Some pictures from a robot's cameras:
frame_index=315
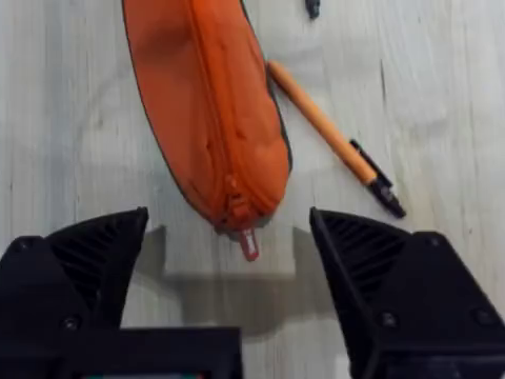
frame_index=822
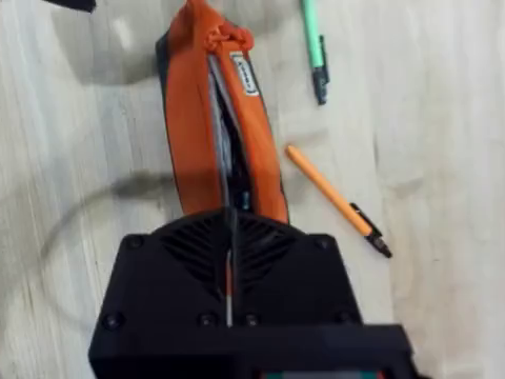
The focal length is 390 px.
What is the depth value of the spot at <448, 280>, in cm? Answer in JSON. {"value_cm": 40.4}
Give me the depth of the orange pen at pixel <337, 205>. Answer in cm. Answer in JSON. {"value_cm": 36.8}
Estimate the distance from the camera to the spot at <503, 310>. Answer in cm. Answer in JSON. {"value_cm": 41.8}
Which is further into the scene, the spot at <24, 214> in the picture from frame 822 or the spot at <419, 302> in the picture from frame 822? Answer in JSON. {"value": "spot at <419, 302> in the picture from frame 822"}
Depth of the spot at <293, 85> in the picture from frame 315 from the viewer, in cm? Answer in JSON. {"value_cm": 28.0}
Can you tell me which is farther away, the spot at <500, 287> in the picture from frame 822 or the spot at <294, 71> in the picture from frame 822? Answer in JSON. {"value": "spot at <500, 287> in the picture from frame 822"}
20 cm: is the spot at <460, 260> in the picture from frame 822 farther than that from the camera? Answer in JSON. {"value": true}
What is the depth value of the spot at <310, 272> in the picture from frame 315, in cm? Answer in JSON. {"value_cm": 27.5}
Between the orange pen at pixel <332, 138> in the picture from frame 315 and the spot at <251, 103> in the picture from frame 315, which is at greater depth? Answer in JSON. {"value": "orange pen at pixel <332, 138> in the picture from frame 315"}
